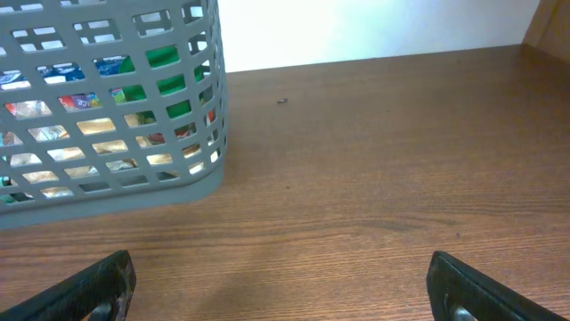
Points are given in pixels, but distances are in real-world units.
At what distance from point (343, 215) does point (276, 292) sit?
0.338ft

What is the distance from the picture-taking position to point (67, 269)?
272mm

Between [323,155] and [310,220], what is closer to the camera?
[310,220]

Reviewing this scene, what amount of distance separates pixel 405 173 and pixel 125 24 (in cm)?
30.7

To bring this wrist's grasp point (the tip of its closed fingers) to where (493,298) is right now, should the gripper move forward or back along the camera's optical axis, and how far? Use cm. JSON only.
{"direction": "back", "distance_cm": 2.9}

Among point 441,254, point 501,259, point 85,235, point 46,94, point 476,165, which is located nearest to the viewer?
point 441,254

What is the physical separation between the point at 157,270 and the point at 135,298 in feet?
0.089

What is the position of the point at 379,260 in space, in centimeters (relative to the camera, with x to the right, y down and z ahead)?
(8.7, 9.0, 25.6)

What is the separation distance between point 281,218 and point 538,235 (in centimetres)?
23.8

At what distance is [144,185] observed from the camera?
29.2 centimetres

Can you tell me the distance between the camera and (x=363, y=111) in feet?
1.466

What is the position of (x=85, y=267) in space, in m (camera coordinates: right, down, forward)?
(-0.188, 0.103, 0.273)

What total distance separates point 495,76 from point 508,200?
316mm

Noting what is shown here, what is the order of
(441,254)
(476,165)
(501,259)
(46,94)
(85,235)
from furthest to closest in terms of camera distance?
1. (476,165)
2. (85,235)
3. (501,259)
4. (46,94)
5. (441,254)

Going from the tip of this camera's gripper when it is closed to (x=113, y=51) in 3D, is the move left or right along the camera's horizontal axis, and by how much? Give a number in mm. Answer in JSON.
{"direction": "left", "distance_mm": 115}

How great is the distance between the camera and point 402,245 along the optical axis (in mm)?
266

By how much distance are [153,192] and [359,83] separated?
1.272 feet

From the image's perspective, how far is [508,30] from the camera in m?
0.588

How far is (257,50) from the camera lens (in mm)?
576

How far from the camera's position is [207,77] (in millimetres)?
251

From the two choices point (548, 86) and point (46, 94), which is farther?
point (548, 86)

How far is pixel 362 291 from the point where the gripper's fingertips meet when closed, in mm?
173

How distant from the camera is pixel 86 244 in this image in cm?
29.2

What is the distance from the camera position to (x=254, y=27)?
54.6 cm

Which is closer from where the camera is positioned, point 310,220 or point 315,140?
point 310,220

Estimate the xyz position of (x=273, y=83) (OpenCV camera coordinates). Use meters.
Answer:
(-0.016, -0.143, 0.545)

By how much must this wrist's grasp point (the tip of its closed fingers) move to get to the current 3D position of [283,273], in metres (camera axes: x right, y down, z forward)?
(0.001, 0.065, 0.159)
